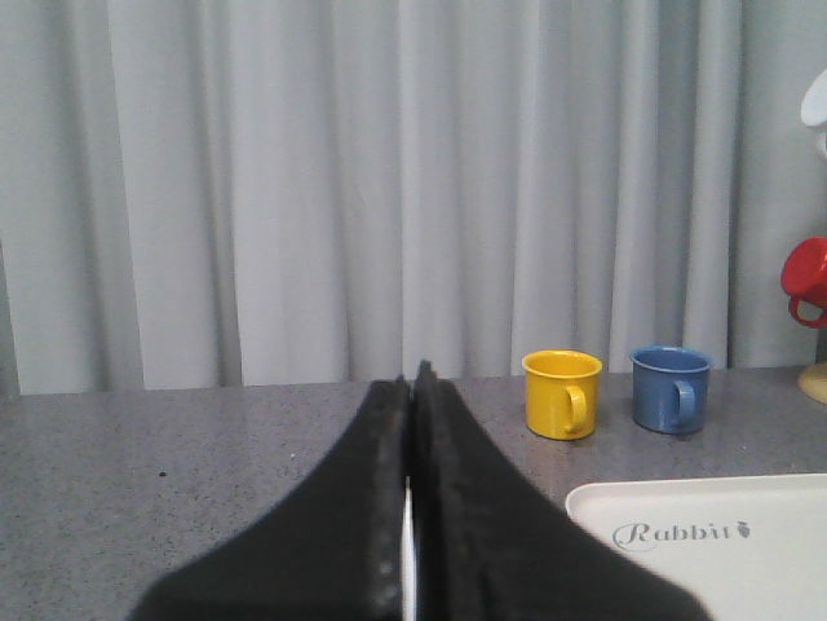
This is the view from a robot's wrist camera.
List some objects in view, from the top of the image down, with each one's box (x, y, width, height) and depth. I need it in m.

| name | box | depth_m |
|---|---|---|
| gray curtain | [0, 0, 827, 393] | 0.750 |
| blue mug | [631, 345, 81, 90] | 0.606 |
| yellow mug | [522, 349, 80, 91] | 0.596 |
| white tray | [566, 474, 261, 147] | 0.436 |

